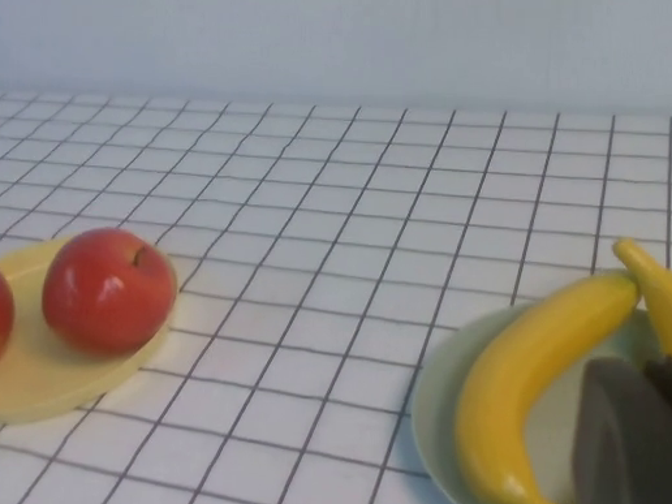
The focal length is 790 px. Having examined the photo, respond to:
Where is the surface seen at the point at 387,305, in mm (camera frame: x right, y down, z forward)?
(36, 37, 548)

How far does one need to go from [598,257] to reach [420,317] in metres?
0.14

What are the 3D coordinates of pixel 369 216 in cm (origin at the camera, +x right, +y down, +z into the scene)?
(2.7, -2.8, 63.9)

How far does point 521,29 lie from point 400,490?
44.9 centimetres

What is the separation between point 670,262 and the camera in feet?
1.78

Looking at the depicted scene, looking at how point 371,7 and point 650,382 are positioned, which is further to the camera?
point 371,7

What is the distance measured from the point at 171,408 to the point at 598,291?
0.28 meters

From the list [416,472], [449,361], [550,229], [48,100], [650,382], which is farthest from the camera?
[48,100]

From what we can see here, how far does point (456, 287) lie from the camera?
55.3 centimetres

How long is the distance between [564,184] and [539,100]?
0.445ft

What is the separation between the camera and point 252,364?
51.9 centimetres

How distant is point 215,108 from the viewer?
2.769 ft

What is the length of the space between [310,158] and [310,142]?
29mm

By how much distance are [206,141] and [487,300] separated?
37.0 cm

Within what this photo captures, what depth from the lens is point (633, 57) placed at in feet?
2.27

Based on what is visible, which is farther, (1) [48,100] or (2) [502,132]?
(1) [48,100]

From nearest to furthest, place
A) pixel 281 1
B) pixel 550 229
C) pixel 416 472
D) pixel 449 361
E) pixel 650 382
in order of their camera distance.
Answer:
pixel 650 382, pixel 416 472, pixel 449 361, pixel 550 229, pixel 281 1

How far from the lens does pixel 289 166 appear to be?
723mm

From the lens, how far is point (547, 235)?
58.6 centimetres

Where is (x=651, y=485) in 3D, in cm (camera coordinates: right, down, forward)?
(3.2, 2.4, 8.0)

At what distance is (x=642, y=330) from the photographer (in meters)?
0.48

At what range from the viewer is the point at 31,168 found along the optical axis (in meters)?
0.80
